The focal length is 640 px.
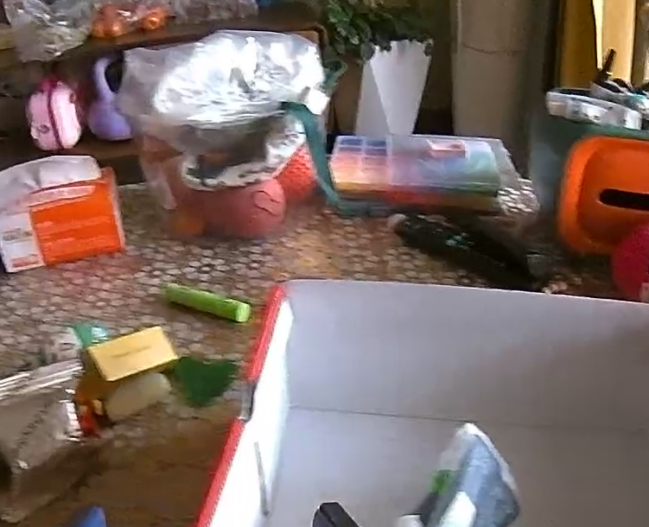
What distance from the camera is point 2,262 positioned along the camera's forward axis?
0.640 m

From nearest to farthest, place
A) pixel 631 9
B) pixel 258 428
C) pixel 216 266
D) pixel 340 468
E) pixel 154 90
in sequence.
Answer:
pixel 258 428 < pixel 340 468 < pixel 154 90 < pixel 216 266 < pixel 631 9

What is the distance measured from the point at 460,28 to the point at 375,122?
1.254 feet

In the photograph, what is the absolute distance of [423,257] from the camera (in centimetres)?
64.2

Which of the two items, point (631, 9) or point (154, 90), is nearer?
point (154, 90)

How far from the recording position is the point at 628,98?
572mm

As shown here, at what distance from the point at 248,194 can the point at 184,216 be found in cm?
8.2

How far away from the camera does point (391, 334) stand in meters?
0.417

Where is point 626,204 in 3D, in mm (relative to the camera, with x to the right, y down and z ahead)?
(294, -65, 578)

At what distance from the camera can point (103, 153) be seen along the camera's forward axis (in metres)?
1.825

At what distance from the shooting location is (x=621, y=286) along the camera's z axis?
55.9 cm

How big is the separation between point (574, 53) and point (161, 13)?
1.131 meters

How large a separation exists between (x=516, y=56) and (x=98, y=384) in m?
1.578

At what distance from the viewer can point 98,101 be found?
1776 millimetres

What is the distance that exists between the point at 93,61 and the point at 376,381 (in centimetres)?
163.0

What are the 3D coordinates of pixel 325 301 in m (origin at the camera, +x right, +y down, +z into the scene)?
(0.001, 0.024, 0.410)

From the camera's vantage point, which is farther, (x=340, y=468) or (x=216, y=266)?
(x=216, y=266)

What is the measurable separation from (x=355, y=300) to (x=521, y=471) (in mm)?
160

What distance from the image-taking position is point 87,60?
175.1 centimetres

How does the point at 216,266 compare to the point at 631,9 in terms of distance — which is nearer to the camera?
the point at 216,266

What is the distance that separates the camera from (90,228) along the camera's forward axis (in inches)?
25.07

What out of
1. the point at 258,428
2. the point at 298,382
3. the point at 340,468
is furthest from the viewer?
the point at 298,382

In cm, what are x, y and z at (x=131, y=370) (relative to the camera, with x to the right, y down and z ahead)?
(-13.7, 7.5, 44.2)
